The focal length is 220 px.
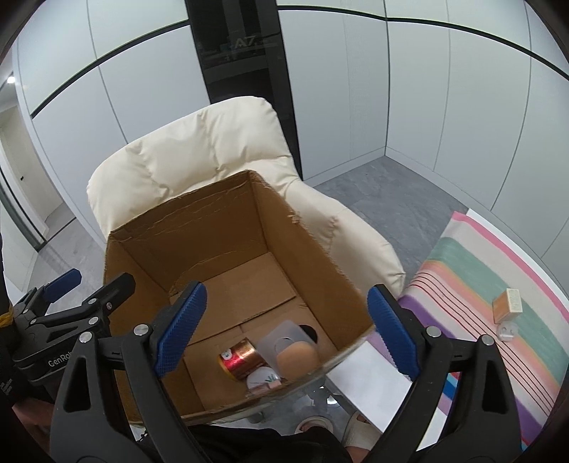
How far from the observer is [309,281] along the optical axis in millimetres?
311

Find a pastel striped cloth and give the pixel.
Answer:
(473, 270)

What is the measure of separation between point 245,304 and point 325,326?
0.165 meters

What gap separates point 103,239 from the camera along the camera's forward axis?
2.628 feet

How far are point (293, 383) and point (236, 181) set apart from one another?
0.302m

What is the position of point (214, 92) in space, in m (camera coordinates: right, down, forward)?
(-0.284, -0.530, 0.735)

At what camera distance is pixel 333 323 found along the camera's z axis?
0.953ft

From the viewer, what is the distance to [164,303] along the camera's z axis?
0.389 m

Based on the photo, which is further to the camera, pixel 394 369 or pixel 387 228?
pixel 387 228

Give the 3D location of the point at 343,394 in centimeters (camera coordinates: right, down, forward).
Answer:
(8.6, 24.8, 24.2)

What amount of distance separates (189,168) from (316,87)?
0.805 meters

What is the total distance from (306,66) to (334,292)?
101.3cm

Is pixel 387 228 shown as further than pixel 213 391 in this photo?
Yes

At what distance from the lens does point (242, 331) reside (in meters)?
0.371

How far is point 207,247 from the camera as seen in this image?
0.417 metres

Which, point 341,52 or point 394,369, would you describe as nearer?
point 394,369

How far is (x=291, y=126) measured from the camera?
101.0cm

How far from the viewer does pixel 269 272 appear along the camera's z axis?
0.456m
